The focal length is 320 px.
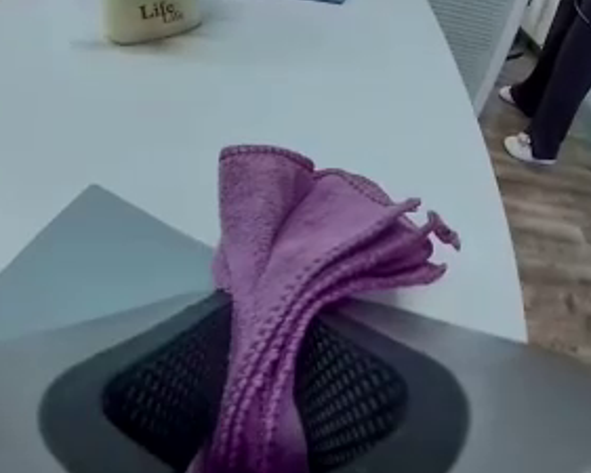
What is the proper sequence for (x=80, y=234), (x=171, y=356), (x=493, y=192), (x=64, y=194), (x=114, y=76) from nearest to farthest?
(x=171, y=356), (x=80, y=234), (x=64, y=194), (x=493, y=192), (x=114, y=76)

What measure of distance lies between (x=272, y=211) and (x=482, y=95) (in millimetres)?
1588

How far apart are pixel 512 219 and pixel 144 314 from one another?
1376 millimetres

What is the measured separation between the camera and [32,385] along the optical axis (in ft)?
0.392

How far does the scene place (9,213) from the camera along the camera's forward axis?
15.4 centimetres

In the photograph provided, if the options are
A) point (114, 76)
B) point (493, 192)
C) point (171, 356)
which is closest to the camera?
point (171, 356)

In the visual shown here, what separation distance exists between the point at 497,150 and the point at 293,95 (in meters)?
1.531

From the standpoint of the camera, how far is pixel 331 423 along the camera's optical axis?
92mm

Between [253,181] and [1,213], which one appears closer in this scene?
[253,181]

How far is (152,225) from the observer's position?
5.94 inches

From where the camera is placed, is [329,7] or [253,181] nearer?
[253,181]

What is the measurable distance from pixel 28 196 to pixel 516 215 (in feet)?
4.783

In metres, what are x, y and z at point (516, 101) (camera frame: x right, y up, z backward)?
(1.344, 0.711, -1.598)

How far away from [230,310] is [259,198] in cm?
3.8

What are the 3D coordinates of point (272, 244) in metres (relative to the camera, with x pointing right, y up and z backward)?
(-0.008, -0.003, -0.107)

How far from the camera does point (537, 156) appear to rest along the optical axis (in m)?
1.337

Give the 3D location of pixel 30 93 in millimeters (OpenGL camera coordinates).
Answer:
(-258, 123, -224)

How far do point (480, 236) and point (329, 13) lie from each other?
0.360 meters

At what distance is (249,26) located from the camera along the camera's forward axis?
325mm

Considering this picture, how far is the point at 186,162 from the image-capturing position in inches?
7.54

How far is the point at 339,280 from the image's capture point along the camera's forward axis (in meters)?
0.102

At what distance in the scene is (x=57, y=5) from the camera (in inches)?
14.76

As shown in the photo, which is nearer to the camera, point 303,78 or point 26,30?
point 303,78
